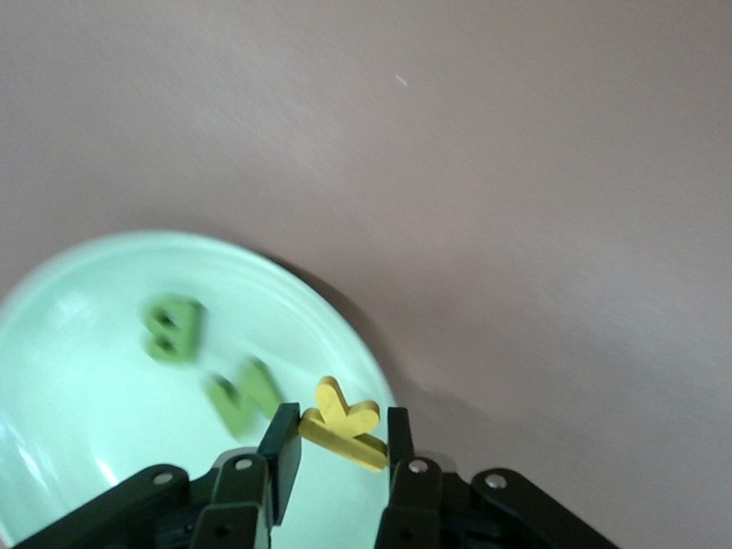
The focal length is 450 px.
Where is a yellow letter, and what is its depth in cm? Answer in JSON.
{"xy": [339, 422], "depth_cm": 14.9}
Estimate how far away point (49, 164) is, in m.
0.208
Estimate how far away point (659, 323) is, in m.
0.202
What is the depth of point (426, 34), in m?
0.190
